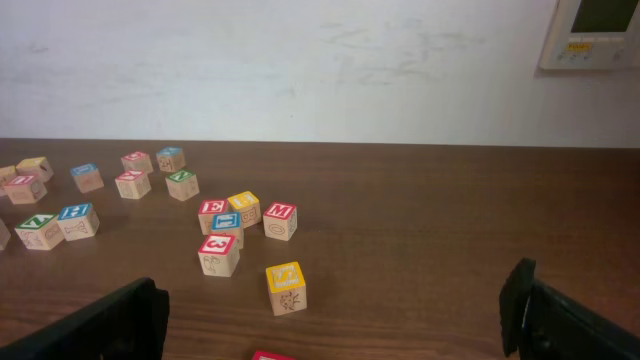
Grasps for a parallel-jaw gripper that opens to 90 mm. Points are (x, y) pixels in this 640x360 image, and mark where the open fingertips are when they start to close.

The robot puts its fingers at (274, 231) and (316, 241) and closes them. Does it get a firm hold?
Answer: No

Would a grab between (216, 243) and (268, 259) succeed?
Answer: No

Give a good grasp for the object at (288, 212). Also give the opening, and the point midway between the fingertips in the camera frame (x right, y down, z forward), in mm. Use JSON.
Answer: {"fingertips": [[261, 222], [302, 232]], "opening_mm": 53, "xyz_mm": [-43, 58, 388]}

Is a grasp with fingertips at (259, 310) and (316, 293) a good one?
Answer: Yes

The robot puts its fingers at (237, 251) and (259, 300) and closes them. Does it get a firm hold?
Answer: No

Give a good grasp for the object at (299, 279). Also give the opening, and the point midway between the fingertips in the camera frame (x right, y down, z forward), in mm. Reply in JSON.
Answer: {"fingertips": [[258, 302], [313, 288]], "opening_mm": 53, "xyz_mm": [-28, 108, 300]}

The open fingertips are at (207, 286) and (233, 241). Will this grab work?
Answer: No

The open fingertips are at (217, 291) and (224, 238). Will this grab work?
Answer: No

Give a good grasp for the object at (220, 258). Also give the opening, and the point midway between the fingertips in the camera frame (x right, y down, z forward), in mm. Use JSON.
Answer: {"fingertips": [[193, 262], [250, 261]], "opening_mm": 59, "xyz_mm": [-100, 87, 338]}

